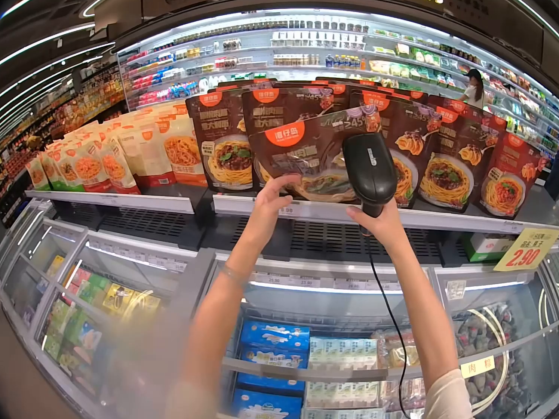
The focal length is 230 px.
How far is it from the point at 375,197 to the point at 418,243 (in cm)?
58.8

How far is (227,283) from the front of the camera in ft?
1.039

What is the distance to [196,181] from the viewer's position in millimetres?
591

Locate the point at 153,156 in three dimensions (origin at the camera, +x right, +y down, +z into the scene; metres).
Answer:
(-0.349, -0.146, 0.554)

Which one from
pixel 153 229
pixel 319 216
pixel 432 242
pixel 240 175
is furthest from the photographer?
pixel 153 229

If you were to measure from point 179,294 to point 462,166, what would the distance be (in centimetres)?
92.1

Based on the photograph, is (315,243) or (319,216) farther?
(315,243)

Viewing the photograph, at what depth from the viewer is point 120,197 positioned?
0.575 metres

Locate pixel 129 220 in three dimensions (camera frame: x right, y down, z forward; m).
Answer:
(-0.666, 0.046, 0.862)

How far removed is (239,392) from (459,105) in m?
1.232

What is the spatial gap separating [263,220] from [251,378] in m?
0.717

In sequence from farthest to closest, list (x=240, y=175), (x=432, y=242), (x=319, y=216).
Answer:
1. (x=432, y=242)
2. (x=240, y=175)
3. (x=319, y=216)

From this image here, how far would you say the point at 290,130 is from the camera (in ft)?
0.941

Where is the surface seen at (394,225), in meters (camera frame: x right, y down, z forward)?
(0.167, 0.023, 0.305)

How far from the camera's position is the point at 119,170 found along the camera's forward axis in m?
0.521

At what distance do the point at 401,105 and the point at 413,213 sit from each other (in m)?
0.237

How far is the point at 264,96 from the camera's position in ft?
1.400

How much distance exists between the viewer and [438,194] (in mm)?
467

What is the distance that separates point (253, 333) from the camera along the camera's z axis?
2.568ft

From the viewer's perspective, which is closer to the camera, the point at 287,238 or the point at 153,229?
the point at 287,238

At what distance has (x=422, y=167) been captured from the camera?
410 millimetres

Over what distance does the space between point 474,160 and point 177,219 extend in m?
0.965

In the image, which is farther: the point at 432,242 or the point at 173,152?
the point at 432,242
